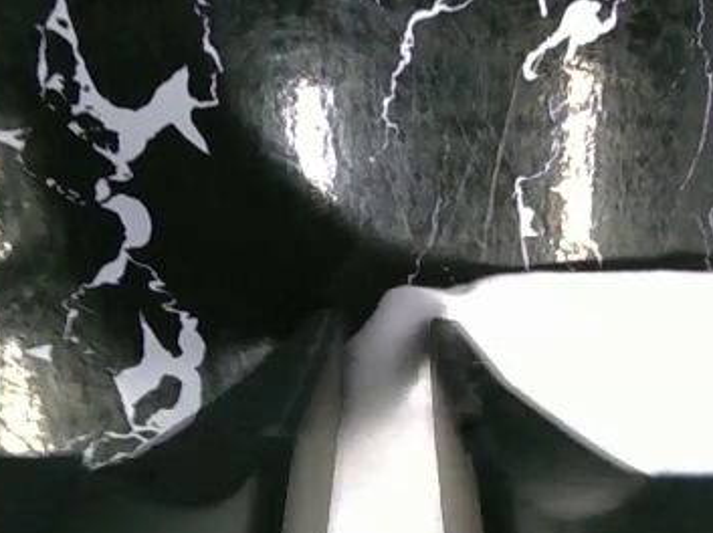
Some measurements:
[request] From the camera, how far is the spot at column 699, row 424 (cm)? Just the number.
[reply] 19.4
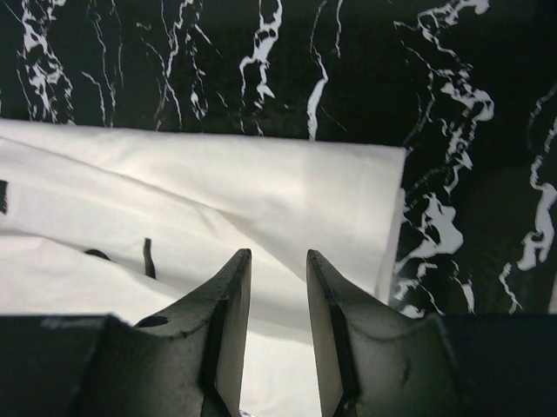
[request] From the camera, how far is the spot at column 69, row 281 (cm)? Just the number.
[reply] 34.5
